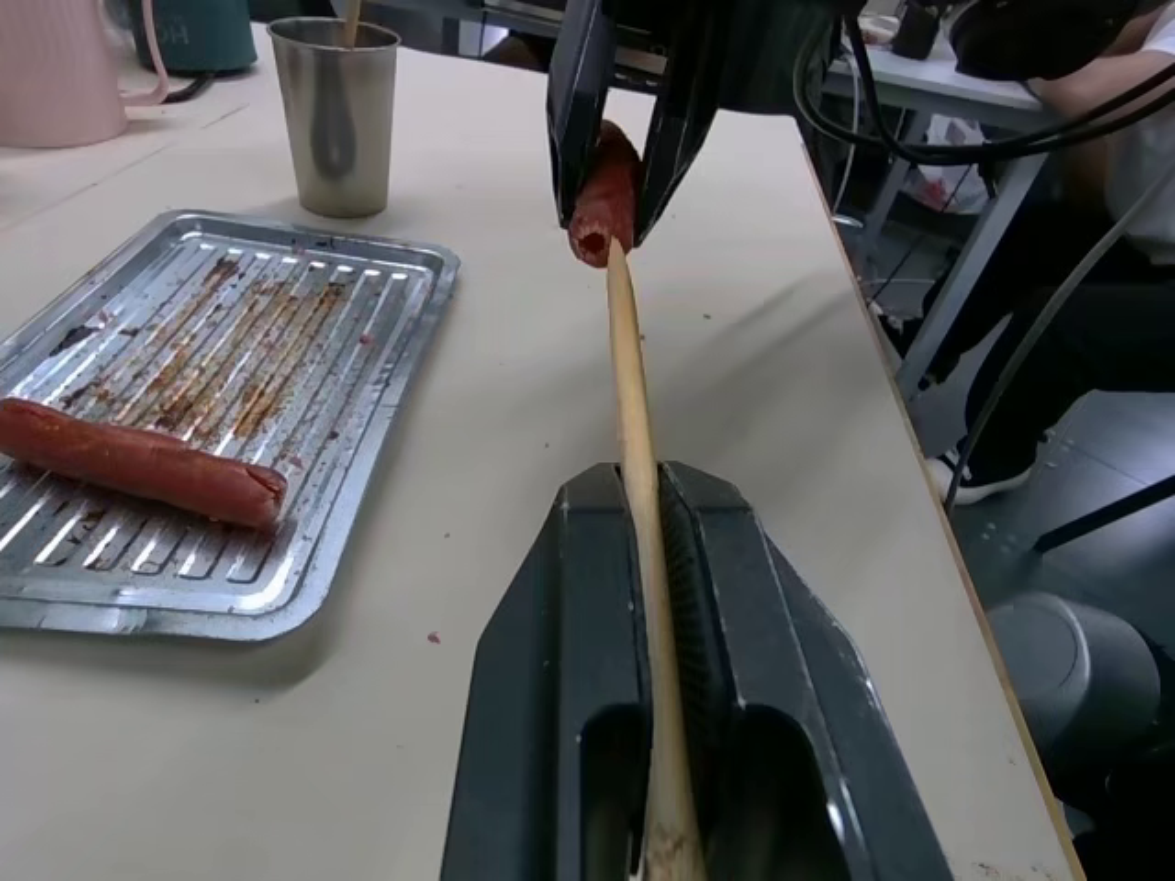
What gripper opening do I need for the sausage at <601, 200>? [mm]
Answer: 13 mm.
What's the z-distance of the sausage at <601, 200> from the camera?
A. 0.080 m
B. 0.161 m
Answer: B.
